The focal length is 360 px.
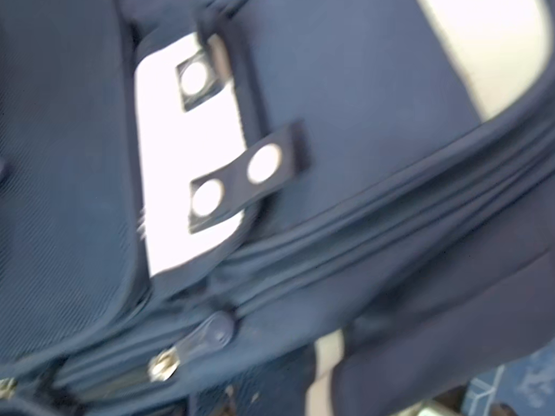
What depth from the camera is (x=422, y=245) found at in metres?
0.118

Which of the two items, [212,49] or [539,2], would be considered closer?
[539,2]

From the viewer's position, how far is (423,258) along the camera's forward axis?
0.394 ft

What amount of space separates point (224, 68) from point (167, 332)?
11.1cm

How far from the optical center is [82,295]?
189 millimetres

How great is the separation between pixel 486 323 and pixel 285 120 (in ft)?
0.339

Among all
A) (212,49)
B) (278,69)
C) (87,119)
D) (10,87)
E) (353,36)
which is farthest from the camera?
(10,87)

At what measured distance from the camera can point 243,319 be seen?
0.151m

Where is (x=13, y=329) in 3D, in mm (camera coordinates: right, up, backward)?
(-118, -52, -203)

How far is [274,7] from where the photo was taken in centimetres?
16.3

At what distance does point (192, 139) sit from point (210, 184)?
0.025 meters

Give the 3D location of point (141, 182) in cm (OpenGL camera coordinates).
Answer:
(-6.0, 1.1, -18.6)

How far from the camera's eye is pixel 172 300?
0.545 ft

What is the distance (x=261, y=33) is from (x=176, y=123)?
5.6cm

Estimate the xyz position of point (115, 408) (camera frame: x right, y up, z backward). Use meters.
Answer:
(-0.067, -0.081, -0.183)

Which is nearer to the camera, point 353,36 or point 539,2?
point 539,2

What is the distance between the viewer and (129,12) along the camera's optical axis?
213 mm

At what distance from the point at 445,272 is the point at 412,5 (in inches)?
3.64

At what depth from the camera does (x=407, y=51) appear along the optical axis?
12.4cm

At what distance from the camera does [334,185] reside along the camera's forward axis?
0.434ft

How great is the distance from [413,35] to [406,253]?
7.4 centimetres

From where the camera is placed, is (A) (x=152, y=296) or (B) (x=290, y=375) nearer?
(B) (x=290, y=375)

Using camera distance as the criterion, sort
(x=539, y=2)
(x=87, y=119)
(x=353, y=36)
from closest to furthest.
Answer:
(x=539, y=2)
(x=353, y=36)
(x=87, y=119)
